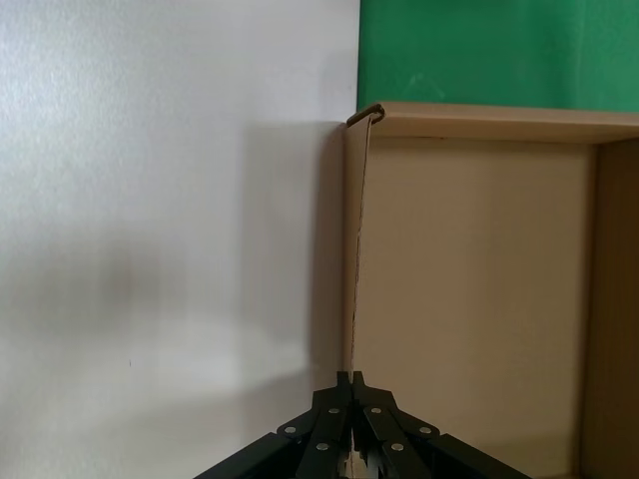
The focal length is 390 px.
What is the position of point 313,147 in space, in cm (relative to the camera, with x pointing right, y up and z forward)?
(-0.5, 5.2, 21.4)

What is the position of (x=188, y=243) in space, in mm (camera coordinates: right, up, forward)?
(-65, -1, 192)

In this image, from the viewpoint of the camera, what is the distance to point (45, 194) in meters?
0.16

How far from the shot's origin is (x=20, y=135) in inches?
6.18

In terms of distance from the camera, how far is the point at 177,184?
0.19 m

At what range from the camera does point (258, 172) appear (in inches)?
8.00

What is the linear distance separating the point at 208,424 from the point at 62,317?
89 millimetres

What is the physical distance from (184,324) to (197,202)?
6.1 centimetres

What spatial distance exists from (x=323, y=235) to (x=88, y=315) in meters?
0.12

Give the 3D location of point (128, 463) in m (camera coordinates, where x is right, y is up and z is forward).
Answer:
(-0.096, -0.110, 0.192)

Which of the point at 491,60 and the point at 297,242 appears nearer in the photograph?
the point at 297,242

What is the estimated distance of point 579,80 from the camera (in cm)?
36.4

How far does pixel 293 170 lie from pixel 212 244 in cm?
5.8

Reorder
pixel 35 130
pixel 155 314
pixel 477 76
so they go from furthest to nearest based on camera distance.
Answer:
pixel 477 76 > pixel 155 314 > pixel 35 130

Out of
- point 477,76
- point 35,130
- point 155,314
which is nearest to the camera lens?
point 35,130

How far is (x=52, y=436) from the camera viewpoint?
17.6cm

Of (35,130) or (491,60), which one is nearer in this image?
(35,130)

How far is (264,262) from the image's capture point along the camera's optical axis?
0.21m

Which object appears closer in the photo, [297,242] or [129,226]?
[129,226]

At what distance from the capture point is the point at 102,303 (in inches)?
7.05

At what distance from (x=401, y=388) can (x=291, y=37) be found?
0.21 m

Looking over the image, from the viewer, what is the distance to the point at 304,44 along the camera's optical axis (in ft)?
0.68

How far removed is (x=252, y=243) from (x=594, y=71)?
38.9 centimetres
